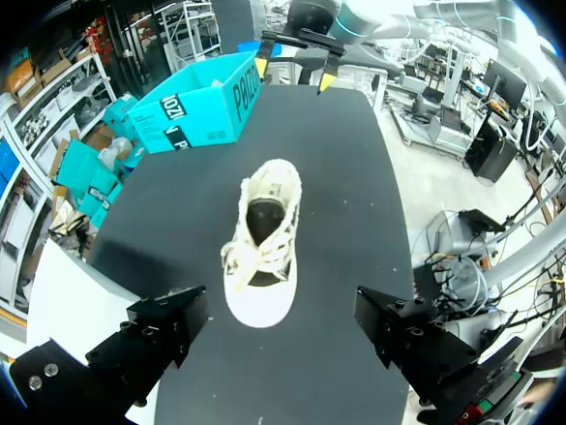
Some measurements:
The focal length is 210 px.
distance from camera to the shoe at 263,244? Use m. 0.226
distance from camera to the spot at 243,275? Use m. 0.218
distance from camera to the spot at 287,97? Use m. 0.608
